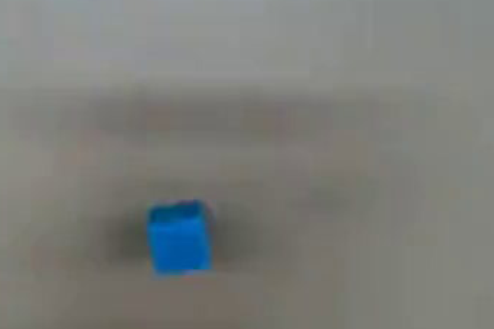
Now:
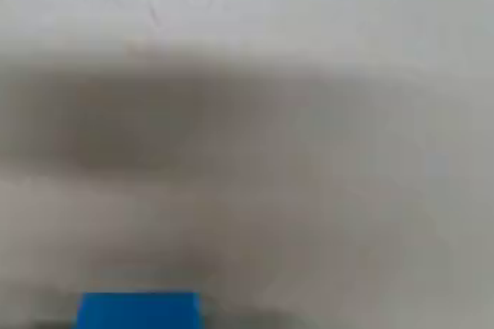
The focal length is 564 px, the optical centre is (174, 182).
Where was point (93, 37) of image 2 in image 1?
[137, 18]
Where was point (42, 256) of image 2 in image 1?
[124, 119]
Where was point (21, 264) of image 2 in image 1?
[115, 124]
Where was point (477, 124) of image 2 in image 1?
[311, 35]
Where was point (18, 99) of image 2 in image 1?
[108, 49]
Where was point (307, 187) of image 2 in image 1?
[238, 73]
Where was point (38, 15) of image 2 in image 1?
[113, 11]
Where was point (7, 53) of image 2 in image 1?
[102, 29]
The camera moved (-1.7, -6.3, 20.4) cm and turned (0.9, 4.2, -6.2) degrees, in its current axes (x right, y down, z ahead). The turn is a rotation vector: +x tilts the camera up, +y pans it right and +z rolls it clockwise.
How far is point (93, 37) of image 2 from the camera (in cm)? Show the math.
In image 1: (137, 18)
Lens distortion: small
With the camera's turn undone = (137, 18) rotated by (-0.9, -4.2, 6.2) degrees = (113, 21)
Parallax in x = 113 - 93 = 20 px
Pixels from centre = 113 - 174 = -61 px
Depth = (focal length * move right - pixels from centre * move ahead) / parallax = (564 * (-1.7) - (-61) * 20.4) / 20 = (-958.8 - (-1244.4)) / 20 = 285.6 / 20 = 14.3 cm
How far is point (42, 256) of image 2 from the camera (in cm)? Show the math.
In image 1: (124, 119)
Lens distortion: small
With the camera's turn undone = (124, 119) rotated by (-0.9, -4.2, 6.2) degrees = (89, 120)
Parallax in y = 120 - 256 = -136 px
Pixels from centre = 120 - 182 = -62 px
Depth = (focal length * move down - pixels from centre * move ahead) / parallax = (564 * (-6.3) - (-62) * 20.4) / (-136) = (-3553.2 - (-1264.8)) / (-136) = -2288.4 / (-136) = 16.8 cm
